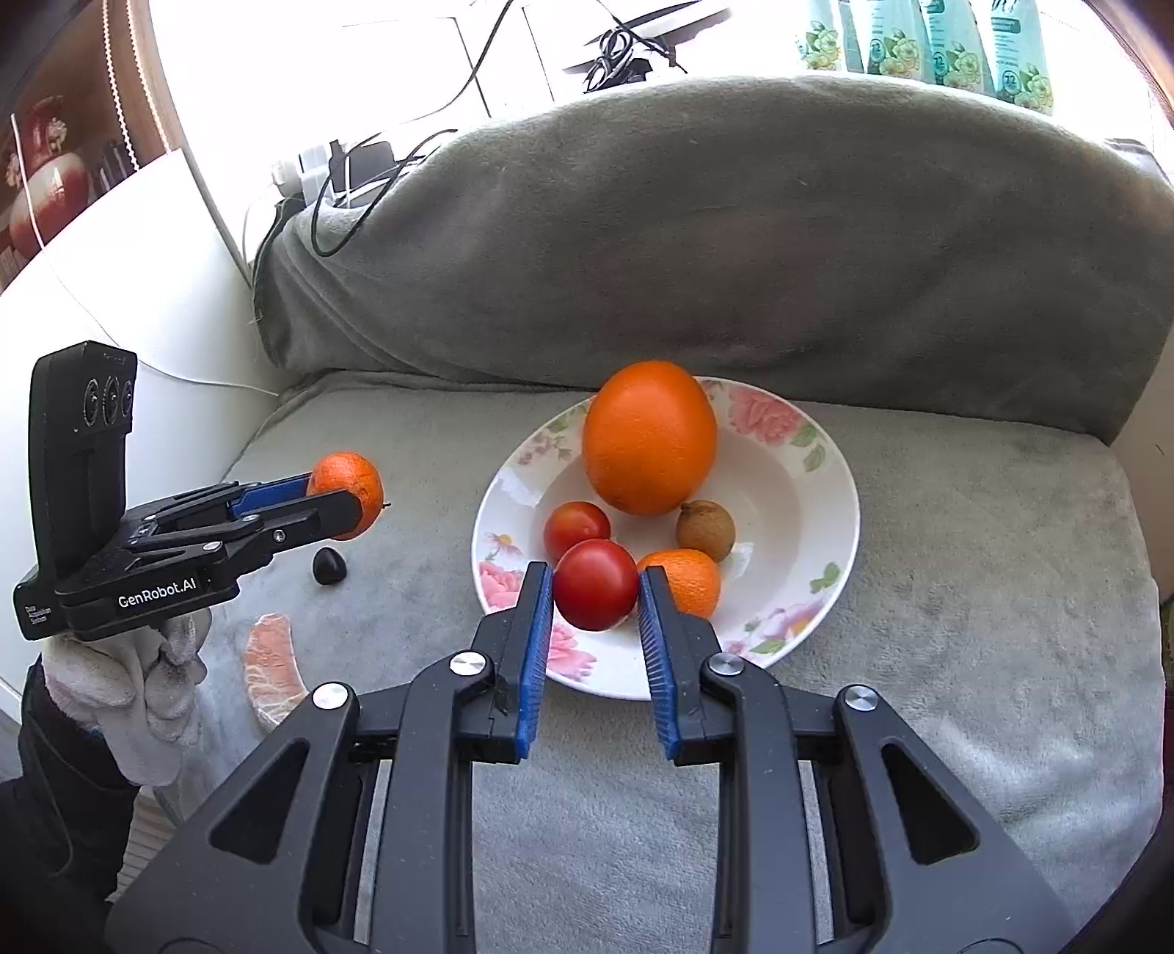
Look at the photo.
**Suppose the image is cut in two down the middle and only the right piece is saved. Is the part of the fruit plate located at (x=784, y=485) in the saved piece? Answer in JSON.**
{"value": "yes"}

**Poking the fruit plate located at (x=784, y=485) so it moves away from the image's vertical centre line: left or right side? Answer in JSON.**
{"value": "left"}

